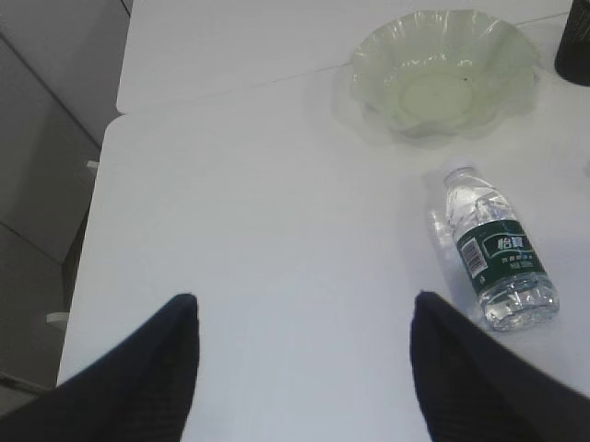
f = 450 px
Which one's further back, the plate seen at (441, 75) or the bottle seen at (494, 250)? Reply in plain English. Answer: Between the plate seen at (441, 75) and the bottle seen at (494, 250), the object deeper in the scene is the plate.
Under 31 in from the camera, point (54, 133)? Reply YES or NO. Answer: NO
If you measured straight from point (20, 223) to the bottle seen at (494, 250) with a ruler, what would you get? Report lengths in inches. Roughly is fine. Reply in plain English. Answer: A string stretched from point (20, 223) to the bottle seen at (494, 250) would measure 49 in.
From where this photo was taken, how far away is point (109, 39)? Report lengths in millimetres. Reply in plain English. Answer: The camera sees point (109, 39) at a depth of 1250 mm.
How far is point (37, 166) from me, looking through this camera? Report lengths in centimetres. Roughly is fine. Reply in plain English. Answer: In this image, the depth of point (37, 166) is roughly 130 cm.
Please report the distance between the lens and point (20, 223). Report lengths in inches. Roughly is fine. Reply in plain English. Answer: Point (20, 223) lies at roughly 48 in from the camera.
